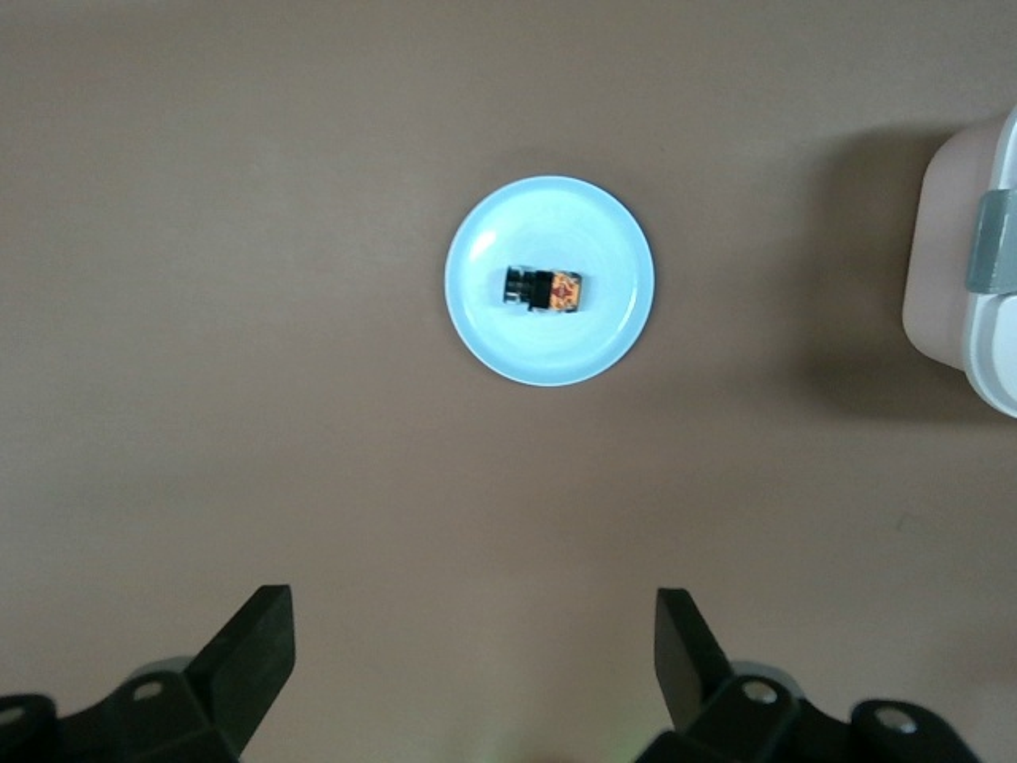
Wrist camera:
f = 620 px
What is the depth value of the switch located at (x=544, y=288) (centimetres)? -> 54
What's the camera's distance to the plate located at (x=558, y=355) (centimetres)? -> 58
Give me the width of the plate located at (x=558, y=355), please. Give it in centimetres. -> 19
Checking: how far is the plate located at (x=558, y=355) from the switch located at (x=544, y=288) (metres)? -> 0.07
